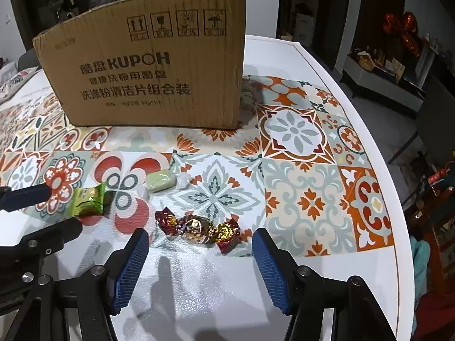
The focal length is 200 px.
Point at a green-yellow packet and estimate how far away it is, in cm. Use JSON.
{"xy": [87, 202], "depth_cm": 16.1}
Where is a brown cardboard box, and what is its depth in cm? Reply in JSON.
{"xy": [152, 75], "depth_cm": 16.7}
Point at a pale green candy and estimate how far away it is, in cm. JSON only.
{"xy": [161, 181], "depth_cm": 17.5}
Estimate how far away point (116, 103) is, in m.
0.202
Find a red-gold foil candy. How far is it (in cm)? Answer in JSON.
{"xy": [197, 224], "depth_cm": 13.9}
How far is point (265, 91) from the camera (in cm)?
26.9
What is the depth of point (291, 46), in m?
0.420
